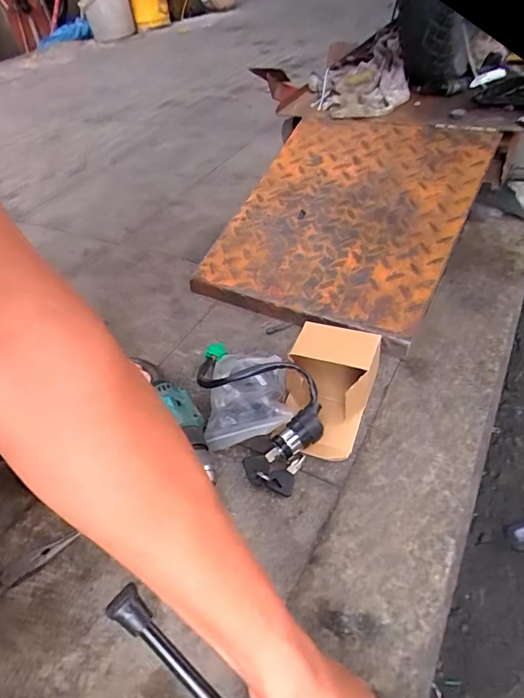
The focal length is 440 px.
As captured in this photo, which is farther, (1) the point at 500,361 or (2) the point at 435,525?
(1) the point at 500,361

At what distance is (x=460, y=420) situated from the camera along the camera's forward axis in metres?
0.509

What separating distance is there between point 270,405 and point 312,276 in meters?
0.247

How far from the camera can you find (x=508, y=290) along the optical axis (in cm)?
65.5

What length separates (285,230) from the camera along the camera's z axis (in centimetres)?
72.4

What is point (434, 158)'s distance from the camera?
0.724 metres

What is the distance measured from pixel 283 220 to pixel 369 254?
0.161 meters

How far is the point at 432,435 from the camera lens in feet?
1.642

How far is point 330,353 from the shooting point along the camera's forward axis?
507mm

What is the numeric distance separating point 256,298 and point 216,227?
27.8 cm

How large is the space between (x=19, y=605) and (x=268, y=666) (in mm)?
296

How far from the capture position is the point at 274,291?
2.188ft

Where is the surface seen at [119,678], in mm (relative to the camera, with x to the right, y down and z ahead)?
(-119, 275, 368)

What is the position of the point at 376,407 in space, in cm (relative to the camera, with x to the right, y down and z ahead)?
(14.0, 7.2, 53.7)

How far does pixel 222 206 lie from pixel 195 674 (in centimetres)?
81.5

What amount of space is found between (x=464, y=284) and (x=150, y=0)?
243.6 cm

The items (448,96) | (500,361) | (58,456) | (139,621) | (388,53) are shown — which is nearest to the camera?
(58,456)

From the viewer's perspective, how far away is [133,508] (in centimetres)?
21.3

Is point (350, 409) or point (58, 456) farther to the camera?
point (350, 409)

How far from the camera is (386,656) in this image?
358 millimetres

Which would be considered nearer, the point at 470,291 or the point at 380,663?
the point at 380,663

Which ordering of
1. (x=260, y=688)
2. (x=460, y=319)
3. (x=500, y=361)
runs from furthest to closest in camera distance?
(x=460, y=319) > (x=500, y=361) > (x=260, y=688)

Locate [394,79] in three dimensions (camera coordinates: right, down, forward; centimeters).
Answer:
(27.9, -56.9, 92.8)
